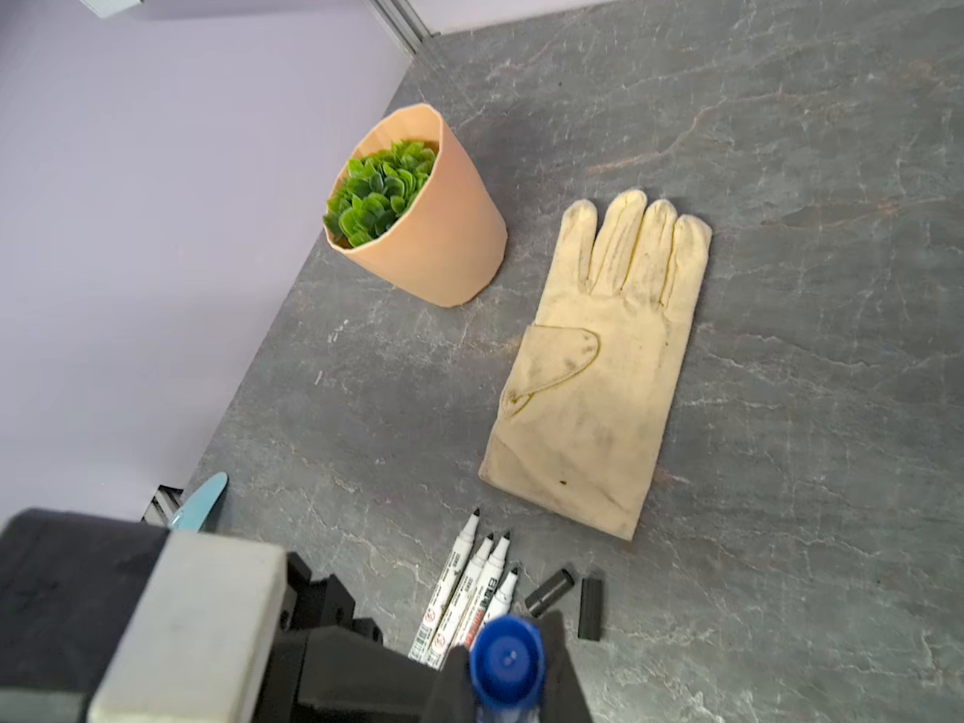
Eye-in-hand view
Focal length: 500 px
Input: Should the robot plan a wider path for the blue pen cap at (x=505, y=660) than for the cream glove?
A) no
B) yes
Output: A
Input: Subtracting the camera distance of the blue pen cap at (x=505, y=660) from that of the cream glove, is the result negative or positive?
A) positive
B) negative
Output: A
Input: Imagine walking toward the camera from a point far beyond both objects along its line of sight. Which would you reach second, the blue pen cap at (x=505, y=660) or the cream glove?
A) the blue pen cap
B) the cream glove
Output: A
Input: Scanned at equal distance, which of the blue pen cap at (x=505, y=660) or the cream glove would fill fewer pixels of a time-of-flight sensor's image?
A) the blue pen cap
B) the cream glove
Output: A
